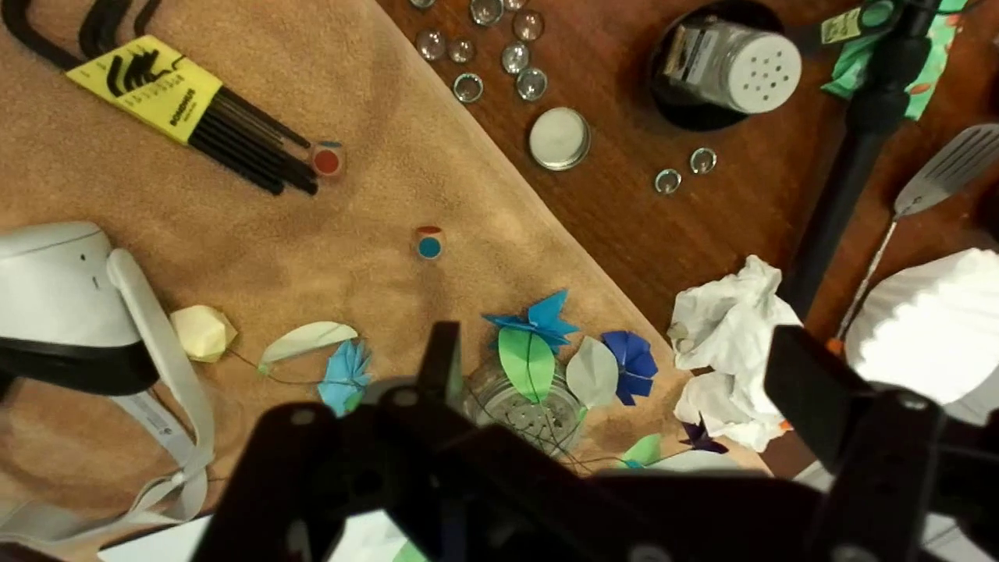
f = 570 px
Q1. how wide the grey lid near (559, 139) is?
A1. 4.5 centimeters

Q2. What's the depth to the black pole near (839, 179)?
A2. 42.5 centimeters

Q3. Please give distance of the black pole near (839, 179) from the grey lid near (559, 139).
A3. 21.1 centimeters

